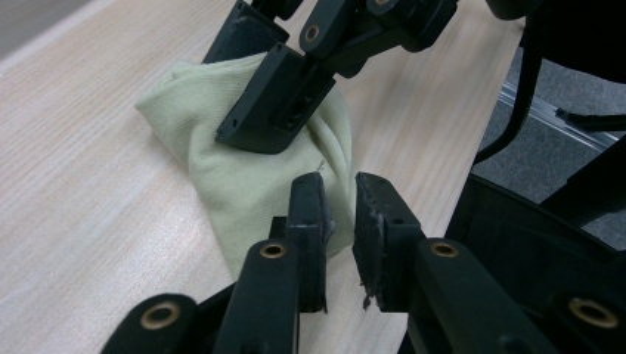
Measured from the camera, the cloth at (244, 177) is 0.11 metres away.
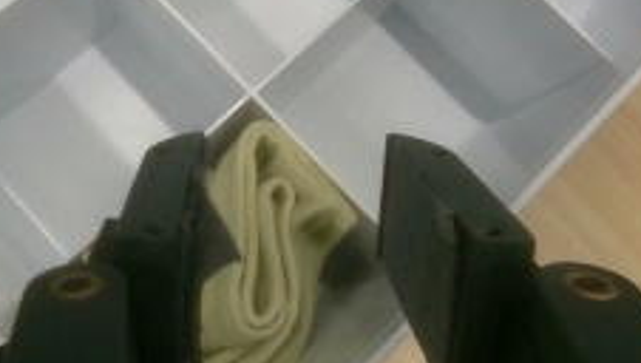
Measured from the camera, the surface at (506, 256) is 0.08 metres away.
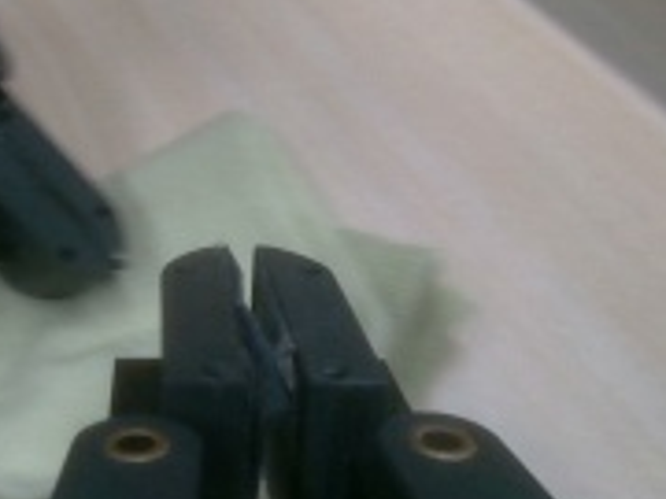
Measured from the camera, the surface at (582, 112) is 0.20 metres away.
